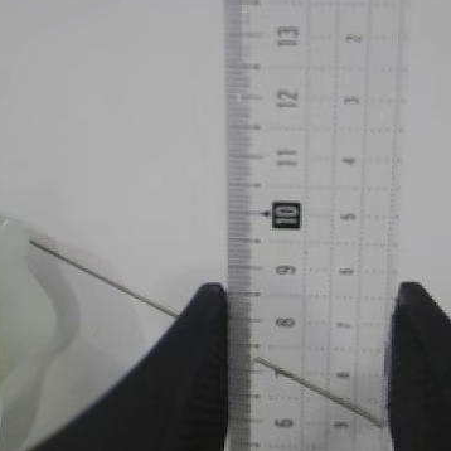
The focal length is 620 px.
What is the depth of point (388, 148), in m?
0.110
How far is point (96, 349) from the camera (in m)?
0.378
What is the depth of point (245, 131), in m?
0.109
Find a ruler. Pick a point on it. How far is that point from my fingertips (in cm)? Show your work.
Where the fingertips would meet: at (306, 300), depth ≈ 12.1 cm
Ruler: at (314, 9), depth ≈ 10.5 cm
Ahead = object depth - fingertip depth = 10.5 - 12.1 = -1.6 cm
Right of the fingertips ≈ 0.2 cm
Down from the fingertips ≈ -5.3 cm
Distance = sqrt(ahead^2 + right^2 + down^2) = sqrt((-1.6)^2 + 0.2^2 + (-5.3)^2) = 5.5 cm
